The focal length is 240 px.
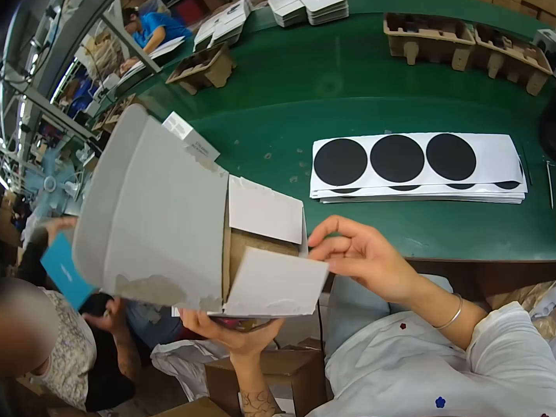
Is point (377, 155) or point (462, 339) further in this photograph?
point (377, 155)

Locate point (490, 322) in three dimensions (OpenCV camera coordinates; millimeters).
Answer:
(270, 151, 191)

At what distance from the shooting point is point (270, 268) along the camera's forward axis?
7.88 inches

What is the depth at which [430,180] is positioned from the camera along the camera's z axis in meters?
0.330

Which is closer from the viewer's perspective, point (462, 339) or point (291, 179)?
point (462, 339)

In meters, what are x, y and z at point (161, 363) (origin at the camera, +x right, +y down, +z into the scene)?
(-0.442, 0.531, 0.644)

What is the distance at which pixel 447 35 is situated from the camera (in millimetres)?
334

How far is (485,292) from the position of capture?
612 millimetres

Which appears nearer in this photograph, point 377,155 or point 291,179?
point 377,155

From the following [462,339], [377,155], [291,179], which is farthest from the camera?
[291,179]

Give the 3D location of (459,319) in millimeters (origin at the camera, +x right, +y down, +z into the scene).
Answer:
(235, 149, 225)

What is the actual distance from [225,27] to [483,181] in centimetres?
104.8

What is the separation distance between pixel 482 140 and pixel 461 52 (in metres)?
0.270

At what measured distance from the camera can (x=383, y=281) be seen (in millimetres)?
199

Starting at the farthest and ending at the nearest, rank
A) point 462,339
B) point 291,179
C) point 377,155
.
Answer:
1. point 291,179
2. point 377,155
3. point 462,339

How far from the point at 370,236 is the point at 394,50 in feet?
1.708

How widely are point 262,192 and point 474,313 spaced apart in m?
0.327

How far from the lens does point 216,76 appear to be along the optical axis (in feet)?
2.160

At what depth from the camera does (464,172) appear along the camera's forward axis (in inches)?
12.05

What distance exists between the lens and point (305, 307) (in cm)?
24.1

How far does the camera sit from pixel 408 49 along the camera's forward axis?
1.385 ft

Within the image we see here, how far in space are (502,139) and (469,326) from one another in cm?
34.7

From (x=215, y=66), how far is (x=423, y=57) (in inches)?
23.49
